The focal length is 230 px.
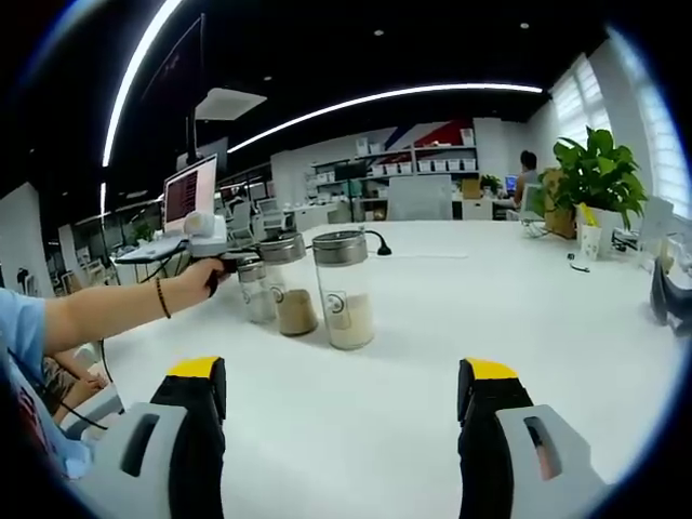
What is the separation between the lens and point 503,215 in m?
2.303

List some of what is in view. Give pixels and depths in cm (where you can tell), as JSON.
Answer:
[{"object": "potted plant", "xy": [597, 178]}, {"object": "monitor", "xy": [189, 191], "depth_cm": 63.3}]

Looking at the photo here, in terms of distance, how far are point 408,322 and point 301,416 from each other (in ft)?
0.582

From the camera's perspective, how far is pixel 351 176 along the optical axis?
3.833m

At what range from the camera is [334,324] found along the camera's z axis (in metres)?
0.237

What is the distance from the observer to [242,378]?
20.1cm

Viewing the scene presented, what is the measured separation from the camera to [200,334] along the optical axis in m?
0.287

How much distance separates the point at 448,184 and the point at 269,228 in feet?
10.419

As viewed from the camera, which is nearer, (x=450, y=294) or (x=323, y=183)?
(x=450, y=294)

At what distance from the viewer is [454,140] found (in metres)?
4.082

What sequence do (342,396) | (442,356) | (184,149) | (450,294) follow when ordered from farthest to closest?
(184,149) → (450,294) → (442,356) → (342,396)

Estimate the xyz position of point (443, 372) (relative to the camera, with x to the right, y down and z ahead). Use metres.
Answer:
(0.095, 0.108, 0.181)

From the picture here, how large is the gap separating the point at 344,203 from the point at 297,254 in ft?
13.934

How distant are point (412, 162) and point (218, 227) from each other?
197.21 inches

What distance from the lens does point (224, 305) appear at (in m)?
0.385

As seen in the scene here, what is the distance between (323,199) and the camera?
5280 millimetres

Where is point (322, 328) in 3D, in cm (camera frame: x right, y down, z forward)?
(-2.8, 9.2, 29.0)

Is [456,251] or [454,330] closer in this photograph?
[454,330]
